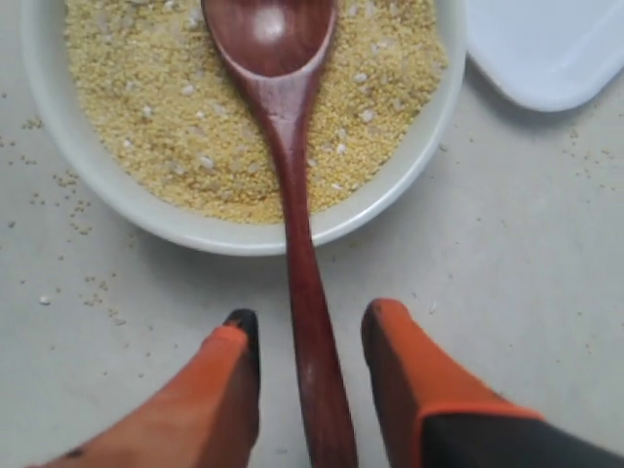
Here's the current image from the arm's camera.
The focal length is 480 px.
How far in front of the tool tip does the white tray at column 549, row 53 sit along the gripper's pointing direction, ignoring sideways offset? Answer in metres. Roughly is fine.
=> About 0.12 m.
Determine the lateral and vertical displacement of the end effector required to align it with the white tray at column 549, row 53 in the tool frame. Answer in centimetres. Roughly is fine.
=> Move 10 cm to the right and 7 cm up.
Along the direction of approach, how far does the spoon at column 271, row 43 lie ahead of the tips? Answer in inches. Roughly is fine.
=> About 2 in.
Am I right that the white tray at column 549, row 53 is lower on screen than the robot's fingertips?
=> No.
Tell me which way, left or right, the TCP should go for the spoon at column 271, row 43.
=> Left, judging by the image.
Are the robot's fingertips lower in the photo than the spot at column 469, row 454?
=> No.
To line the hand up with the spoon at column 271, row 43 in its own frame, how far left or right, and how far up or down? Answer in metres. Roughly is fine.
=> In the end effector's frame, pointing the fingers straight at the spoon at column 271, row 43 calls for a shift of 0.01 m to the left and 0.07 m up.
